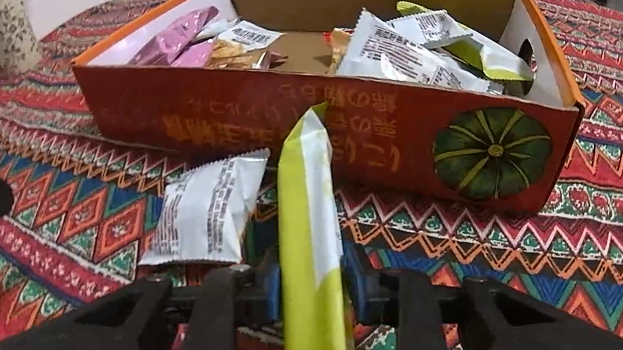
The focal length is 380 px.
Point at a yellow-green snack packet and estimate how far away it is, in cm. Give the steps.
Pixel: (310, 203)
Edge pixels: (278, 235), (339, 229)
Size in the image = √((339 - 278)² + (235 - 229)²) = 61 px
Actual size ≈ 2.0 cm
Depth = focal length × actual size / size in the image = 380 × 2.0 / 61 = 12.5 cm
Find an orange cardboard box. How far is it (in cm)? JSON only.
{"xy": [264, 121], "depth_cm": 20.4}
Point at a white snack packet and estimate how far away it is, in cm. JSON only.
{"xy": [207, 208], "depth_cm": 17.5}
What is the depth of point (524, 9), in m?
0.267
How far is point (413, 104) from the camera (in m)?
0.166
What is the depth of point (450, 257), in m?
0.172
